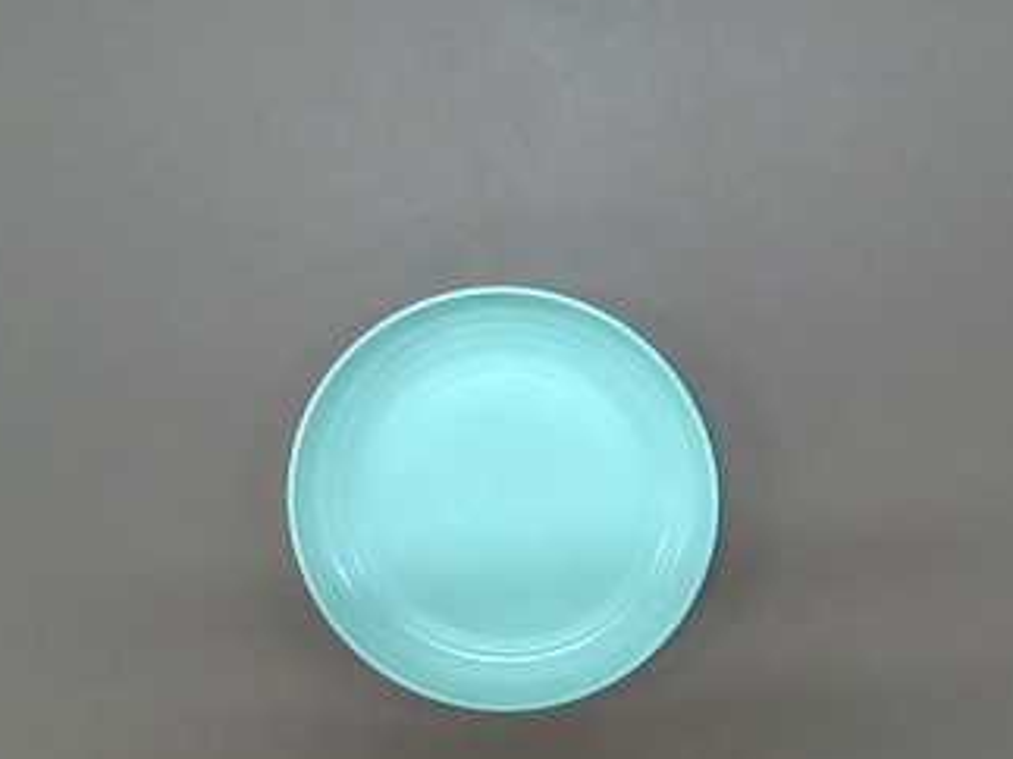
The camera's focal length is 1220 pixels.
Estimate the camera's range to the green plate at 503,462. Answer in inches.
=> 22.7 inches
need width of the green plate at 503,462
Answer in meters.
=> 0.196 meters
